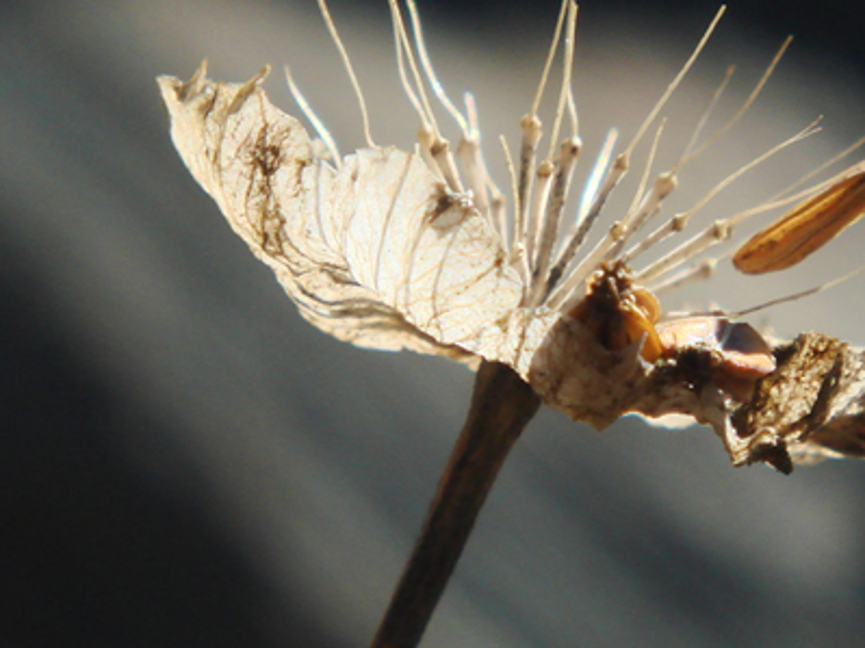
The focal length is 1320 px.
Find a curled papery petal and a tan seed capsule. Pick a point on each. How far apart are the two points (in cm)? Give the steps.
Curled papery petal: at (354, 230), depth: about 3.7 cm
Tan seed capsule: at (822, 215), depth: about 4.0 cm
Gap in the image plane: about 1.4 cm
Depth gap = 4.0 - 3.7 = 0.3 cm
Straight-line distance = sqrt(gap in the image plane^2 + depth gap^2) = sqrt(1.4^2 + 0.3^2) = 1.4 cm
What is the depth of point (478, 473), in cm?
4.0
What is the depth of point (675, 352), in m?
0.037
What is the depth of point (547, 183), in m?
0.045
